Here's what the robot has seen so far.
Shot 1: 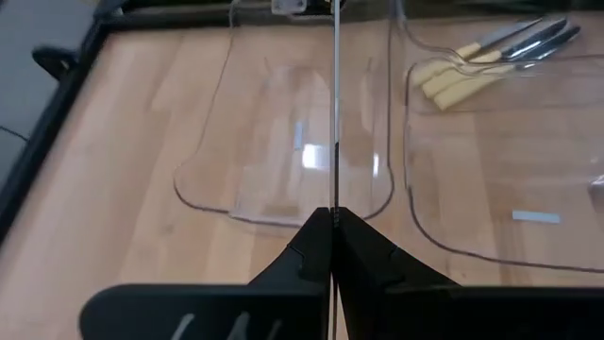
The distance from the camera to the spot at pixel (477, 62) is 37.1 cm.
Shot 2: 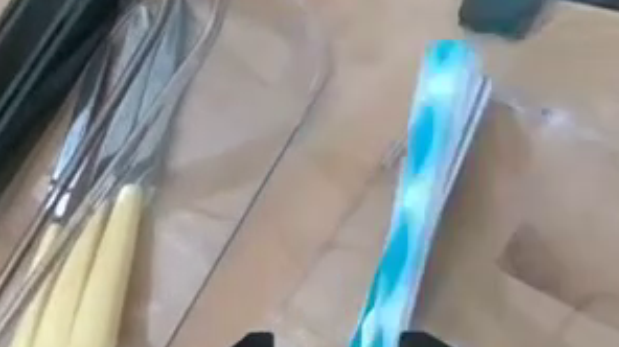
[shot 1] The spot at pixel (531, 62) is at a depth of 36.2 cm.
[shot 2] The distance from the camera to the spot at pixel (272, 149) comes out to 25.9 cm.
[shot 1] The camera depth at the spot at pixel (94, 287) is 31.6 cm.
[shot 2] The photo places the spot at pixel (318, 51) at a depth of 27.1 cm.
